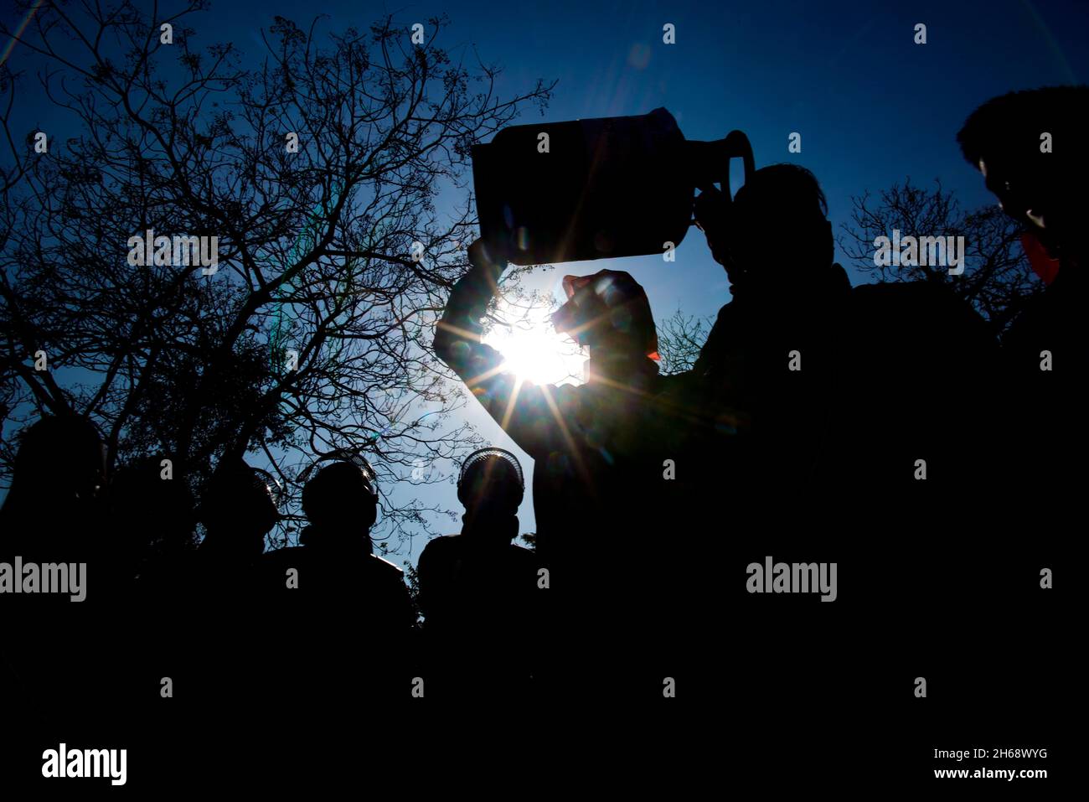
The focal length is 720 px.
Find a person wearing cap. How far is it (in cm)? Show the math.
Pixel: (588, 468)
Edge pixels: (500, 253), (637, 691)
Apparent size = √((637 − 500)² + (691 − 253)²) = 459 px
Real size ≈ 89.0 cm
Depth = focal length × real size ÷ apparent size = 720 × 89.0 ÷ 459 = 139.6 cm
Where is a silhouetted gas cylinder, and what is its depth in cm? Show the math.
Pixel: (595, 185)
Edge pixels: (477, 203), (751, 163)
Apparent size = √((751 − 477)² + (203 − 163)²) = 277 px
Real size ≈ 59.4 cm
Depth = focal length × real size ÷ apparent size = 720 × 59.4 ÷ 277 = 154.4 cm
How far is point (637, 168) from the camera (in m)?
1.504
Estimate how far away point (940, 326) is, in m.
1.169
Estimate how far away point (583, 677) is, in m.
1.378
